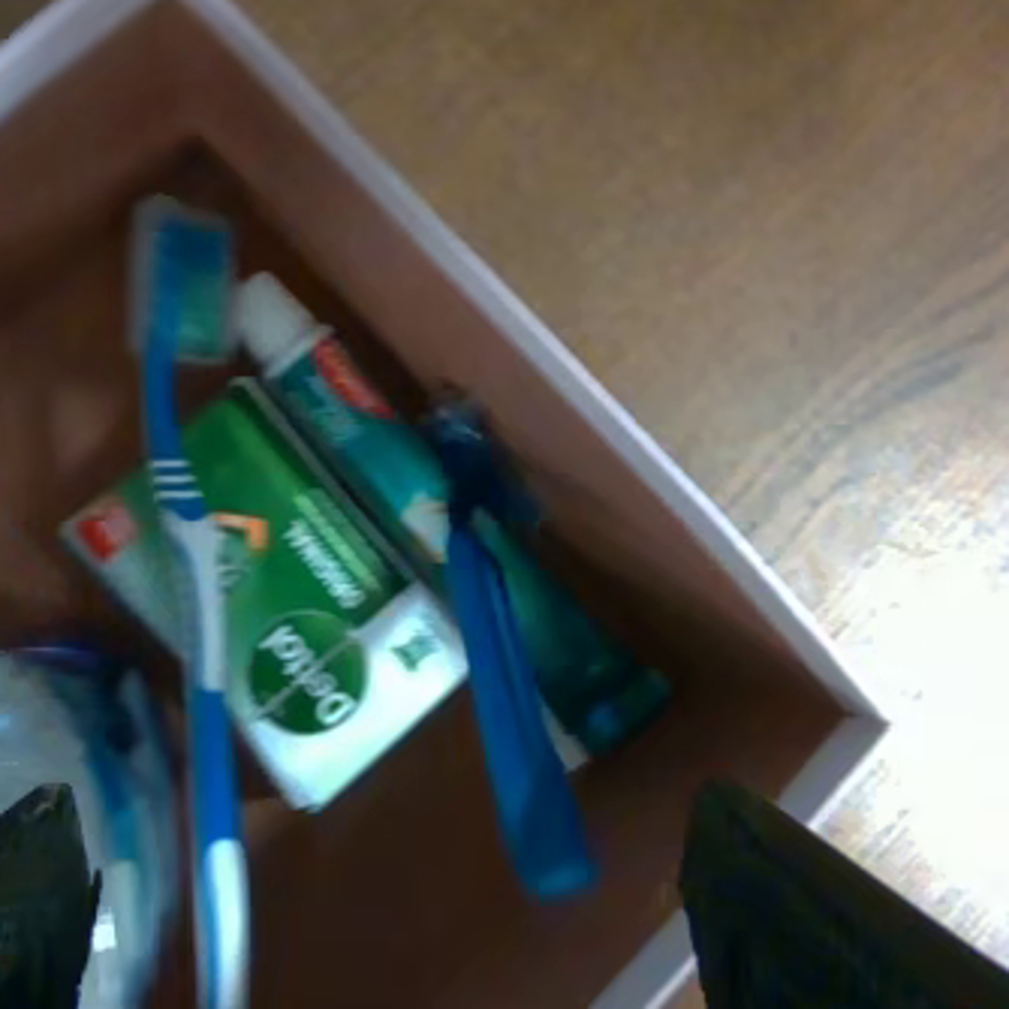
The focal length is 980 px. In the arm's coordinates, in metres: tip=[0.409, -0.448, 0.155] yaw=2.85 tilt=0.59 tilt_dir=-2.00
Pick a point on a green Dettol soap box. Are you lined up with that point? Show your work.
Green Dettol soap box: pixel (344, 646)
Spot straight below the gripper: (339, 709)
Offset right in the picture: about 0.001 m
Offset up in the picture: about 0.014 m
Picture right, in the arm's axes = (cos(yaw), sin(yaw)) = (cos(2.85), sin(2.85)) = (-0.958, 0.287)
Picture up, in the arm's axes = (-sin(yaw), cos(yaw)) = (-0.287, -0.958)
Move = offset right * picture right + offset up * picture up = 0.001 * (-0.958, 0.287) + 0.014 * (-0.287, -0.958) = (-0.005, -0.013) m
New position = tip + move = (0.409, -0.448) + (-0.005, -0.013) = (0.404, -0.461) m
Length of the move = sqrt((-0.005)^2 + (-0.013)^2) = 0.014 m
Lined up (within 0.02 m)? 0.014 < 0.02, so yes
